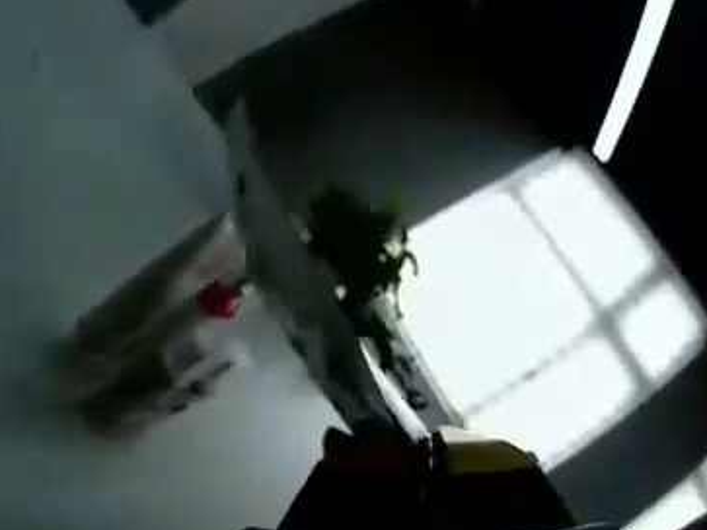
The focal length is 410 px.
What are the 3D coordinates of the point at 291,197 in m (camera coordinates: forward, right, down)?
(2.742, -0.424, -0.447)

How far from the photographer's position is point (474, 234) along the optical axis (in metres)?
2.47

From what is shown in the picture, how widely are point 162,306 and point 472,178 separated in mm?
2533

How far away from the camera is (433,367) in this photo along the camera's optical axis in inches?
89.25

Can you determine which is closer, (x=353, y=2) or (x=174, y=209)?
(x=174, y=209)

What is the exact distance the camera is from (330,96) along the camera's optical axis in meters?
2.89

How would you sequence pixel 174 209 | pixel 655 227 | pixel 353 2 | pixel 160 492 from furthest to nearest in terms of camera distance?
pixel 353 2, pixel 655 227, pixel 174 209, pixel 160 492

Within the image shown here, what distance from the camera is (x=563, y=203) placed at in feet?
7.92

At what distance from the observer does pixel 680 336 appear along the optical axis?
1.96m

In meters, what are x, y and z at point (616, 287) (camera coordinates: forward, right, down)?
(2.170, 1.604, 0.148)

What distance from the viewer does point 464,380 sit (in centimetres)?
220.4

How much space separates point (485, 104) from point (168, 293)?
9.575 ft

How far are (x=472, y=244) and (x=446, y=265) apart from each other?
20.9 centimetres

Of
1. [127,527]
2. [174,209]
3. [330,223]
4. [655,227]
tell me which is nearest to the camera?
[127,527]

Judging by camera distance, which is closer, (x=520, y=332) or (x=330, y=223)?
(x=330, y=223)

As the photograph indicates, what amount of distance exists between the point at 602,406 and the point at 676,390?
53.4cm

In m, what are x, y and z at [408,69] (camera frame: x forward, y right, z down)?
(2.869, 0.381, -1.483)

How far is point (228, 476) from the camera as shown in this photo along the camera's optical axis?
0.37 m

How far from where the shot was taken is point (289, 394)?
66.4 cm

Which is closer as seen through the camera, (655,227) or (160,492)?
(160,492)

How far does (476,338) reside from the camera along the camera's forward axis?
7.443 ft

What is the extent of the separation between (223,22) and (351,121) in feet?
3.84

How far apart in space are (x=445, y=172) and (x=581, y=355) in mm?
1437
